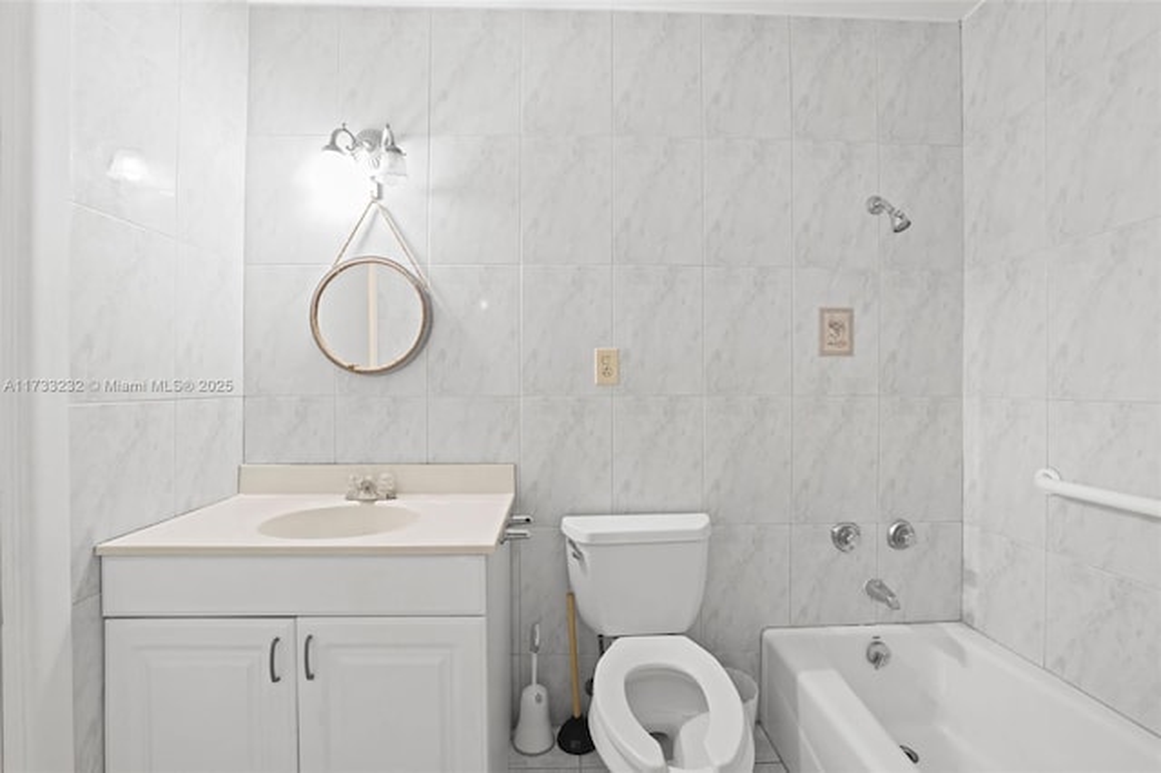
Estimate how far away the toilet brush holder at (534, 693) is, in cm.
179.5
